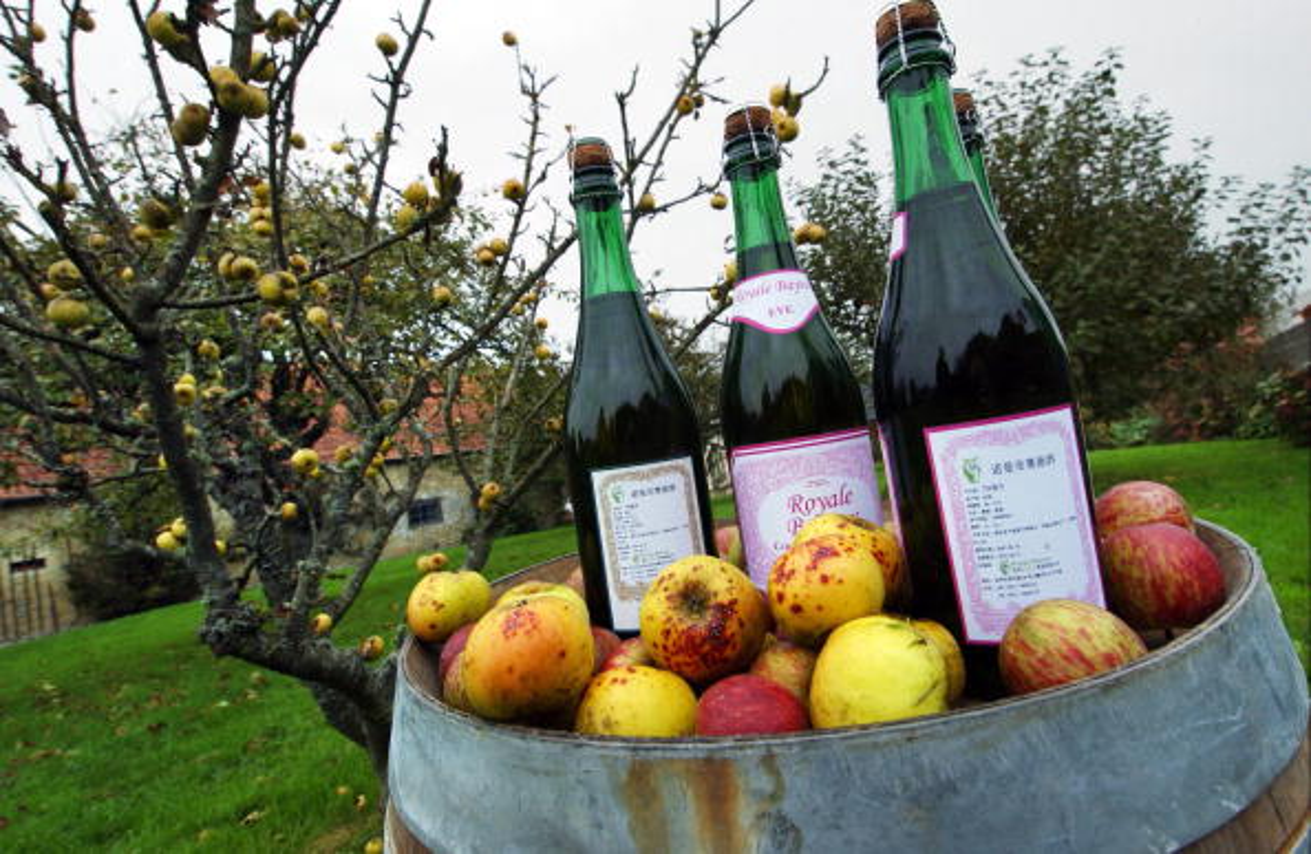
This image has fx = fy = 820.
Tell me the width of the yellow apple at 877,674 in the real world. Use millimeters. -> 71 millimeters
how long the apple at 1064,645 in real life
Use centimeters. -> 7.8 centimeters
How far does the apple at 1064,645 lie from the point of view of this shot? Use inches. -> 17.4 inches
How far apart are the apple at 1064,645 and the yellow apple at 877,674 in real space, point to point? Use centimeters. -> 10.6 centimeters
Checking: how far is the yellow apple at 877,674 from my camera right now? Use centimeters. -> 42.7 centimeters
